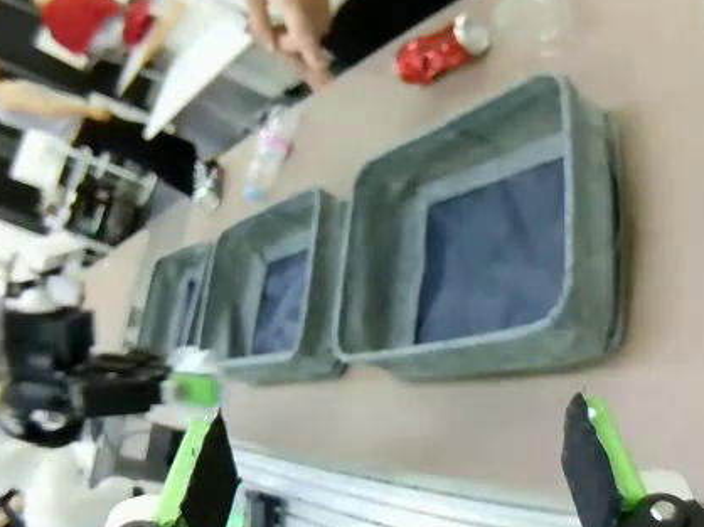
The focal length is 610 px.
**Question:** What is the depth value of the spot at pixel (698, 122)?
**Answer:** 17.1 inches

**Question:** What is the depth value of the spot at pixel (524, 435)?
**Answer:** 19.2 inches

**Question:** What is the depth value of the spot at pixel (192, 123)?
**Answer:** 181.5 inches

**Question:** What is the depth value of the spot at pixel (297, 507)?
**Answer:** 37.7 inches

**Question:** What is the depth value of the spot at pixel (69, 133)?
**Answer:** 137.2 inches

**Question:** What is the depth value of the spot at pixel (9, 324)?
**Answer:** 17.5 inches

